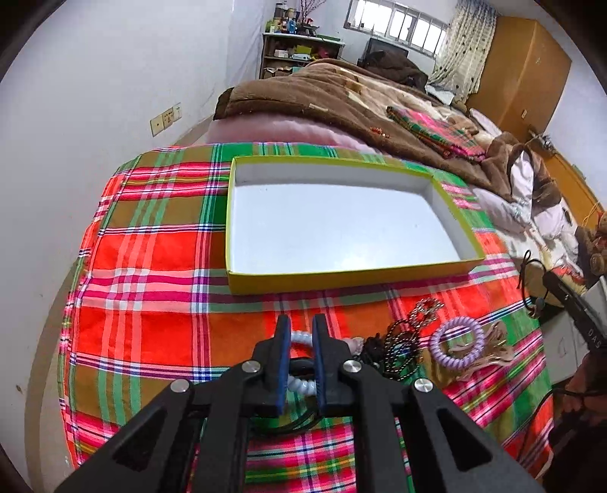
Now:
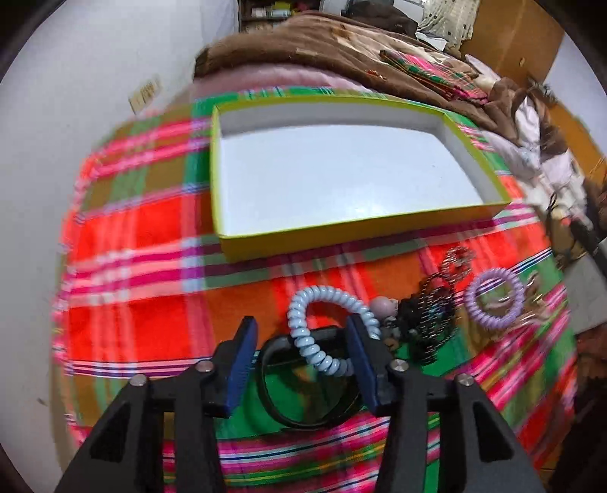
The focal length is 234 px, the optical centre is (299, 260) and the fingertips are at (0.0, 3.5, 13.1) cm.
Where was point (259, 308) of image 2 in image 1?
[251, 333]
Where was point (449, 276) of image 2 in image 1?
[416, 322]
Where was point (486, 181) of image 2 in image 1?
[464, 239]
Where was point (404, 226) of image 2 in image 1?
[381, 278]
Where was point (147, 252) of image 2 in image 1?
[161, 273]
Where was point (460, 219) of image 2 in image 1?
[435, 273]
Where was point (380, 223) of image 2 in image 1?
[360, 275]
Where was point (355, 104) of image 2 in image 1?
[355, 167]
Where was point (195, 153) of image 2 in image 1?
[210, 194]
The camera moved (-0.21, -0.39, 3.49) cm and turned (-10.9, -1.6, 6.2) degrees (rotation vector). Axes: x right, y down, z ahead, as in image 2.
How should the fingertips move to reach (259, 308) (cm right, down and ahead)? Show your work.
Match in image 1: (251, 333)
Lens distortion: too large to triangulate
Estimated depth ≈ 13.8 cm
Right of the camera = (x − centre x) × depth ÷ focal length = (259 − 299) × 13.8 ÷ 234 = -2.4 cm
Down from the camera = (y − centre y) × depth ÷ focal length = (308 − 260) × 13.8 ÷ 234 = 2.8 cm
Offset = (right, down, depth) − fingertips = (-2.4, 2.8, 13.8) − (0.0, 3.5, 13.1) = (-2.4, -0.7, 0.7) cm
If I closed now, would that point be between the fingertips? maybe
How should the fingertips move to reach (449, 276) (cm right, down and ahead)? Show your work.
Match in image 1: (416, 322)
Lens distortion: too large to triangulate
Estimated depth ≈ 14.8 cm
Right of the camera ≈ 11.2 cm
Down from the camera ≈ 1.2 cm
Offset = (right, down, depth) − fingertips = (11.2, 1.2, 14.8) − (0.0, 3.5, 13.1) = (11.2, -2.3, 1.7) cm
If I closed now, would that point be between the fingertips? no
